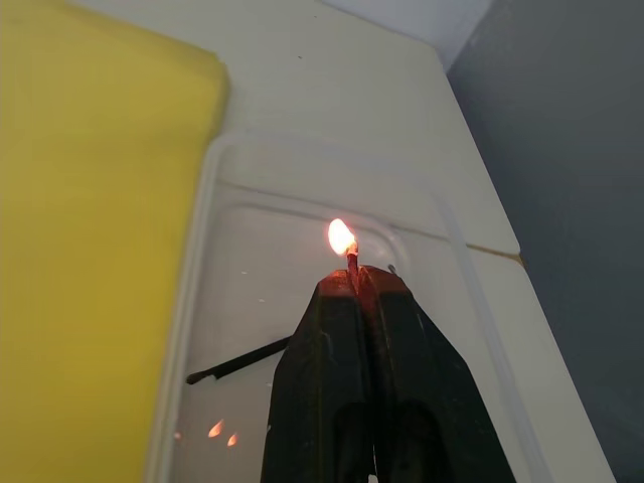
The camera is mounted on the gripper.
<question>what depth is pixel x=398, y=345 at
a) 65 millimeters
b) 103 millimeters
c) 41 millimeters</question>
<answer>a</answer>
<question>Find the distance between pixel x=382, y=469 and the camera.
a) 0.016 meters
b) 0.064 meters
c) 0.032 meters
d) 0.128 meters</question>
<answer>b</answer>
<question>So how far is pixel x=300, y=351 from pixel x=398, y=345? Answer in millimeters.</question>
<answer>17 millimeters</answer>
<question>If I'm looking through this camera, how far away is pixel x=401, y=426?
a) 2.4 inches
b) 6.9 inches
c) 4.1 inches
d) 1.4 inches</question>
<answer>a</answer>
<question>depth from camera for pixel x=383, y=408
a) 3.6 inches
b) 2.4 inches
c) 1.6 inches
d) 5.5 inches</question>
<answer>b</answer>
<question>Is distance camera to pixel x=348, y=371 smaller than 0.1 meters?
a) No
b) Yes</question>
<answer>b</answer>
